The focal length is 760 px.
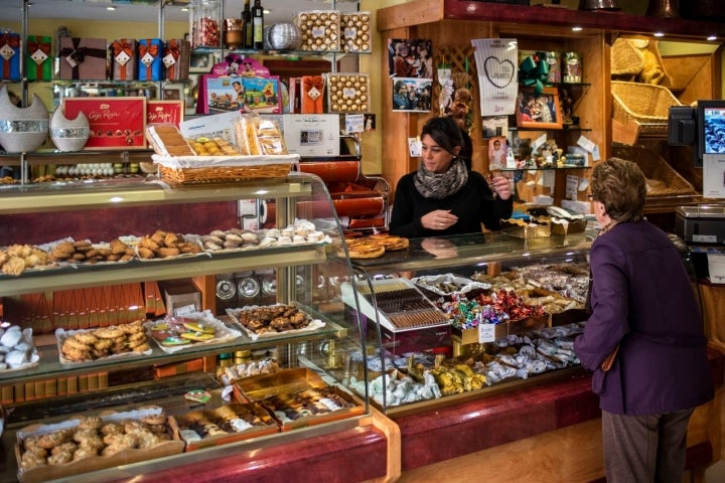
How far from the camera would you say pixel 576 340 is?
9.12 feet

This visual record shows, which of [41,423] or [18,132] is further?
[18,132]

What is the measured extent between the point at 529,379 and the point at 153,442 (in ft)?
4.96

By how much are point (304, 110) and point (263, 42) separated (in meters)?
0.50

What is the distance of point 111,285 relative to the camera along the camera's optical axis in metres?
2.43

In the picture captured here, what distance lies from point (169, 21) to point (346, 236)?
22.7 feet

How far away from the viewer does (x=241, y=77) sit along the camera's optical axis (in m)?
4.62

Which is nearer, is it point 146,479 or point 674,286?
point 146,479

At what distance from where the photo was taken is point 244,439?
7.91ft

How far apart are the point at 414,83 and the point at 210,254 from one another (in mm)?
3075

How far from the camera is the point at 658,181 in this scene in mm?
6539

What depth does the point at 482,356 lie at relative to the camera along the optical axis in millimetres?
3211

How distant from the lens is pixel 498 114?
5.61m

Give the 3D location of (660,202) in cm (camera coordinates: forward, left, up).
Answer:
(620, -244, 32)

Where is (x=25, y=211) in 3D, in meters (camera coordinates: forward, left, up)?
(2.32, 1.03, 0.09)

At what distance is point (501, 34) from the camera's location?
571 cm

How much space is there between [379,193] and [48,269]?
303cm

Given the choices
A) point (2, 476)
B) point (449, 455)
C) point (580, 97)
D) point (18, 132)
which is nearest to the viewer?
point (2, 476)

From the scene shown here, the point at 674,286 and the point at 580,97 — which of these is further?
the point at 580,97

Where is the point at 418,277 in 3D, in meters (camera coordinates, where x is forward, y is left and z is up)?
(3.00, -0.22, -0.14)

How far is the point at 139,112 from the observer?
4.49m

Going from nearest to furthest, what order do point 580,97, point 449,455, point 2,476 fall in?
point 2,476 < point 449,455 < point 580,97

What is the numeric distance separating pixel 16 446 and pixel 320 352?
1138 mm
